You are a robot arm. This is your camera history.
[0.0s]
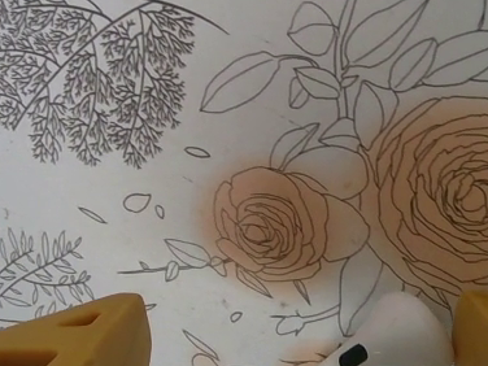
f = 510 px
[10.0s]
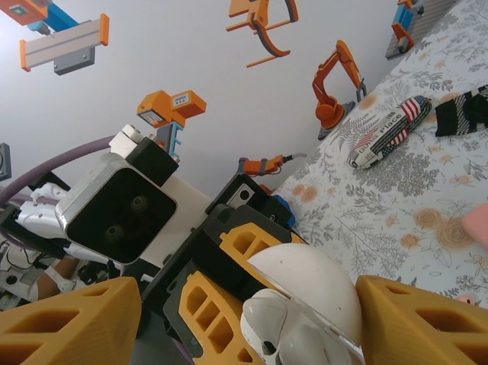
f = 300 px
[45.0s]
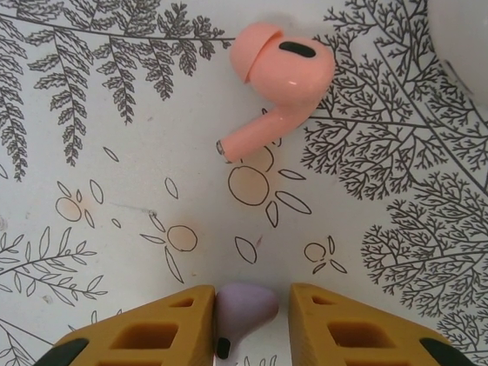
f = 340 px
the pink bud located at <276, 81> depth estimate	2.6 inches.
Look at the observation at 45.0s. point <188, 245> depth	3.7 inches.
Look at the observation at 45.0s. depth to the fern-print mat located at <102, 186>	3.7 inches.
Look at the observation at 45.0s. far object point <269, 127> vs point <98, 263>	Point <98, 263>.
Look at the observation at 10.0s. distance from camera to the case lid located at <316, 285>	3.3 inches.
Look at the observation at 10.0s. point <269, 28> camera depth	24.9 inches.
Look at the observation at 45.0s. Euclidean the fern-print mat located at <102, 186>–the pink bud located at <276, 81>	2.2 inches.
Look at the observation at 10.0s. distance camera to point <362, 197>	19.9 inches.
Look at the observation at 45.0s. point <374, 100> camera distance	3.0 inches.
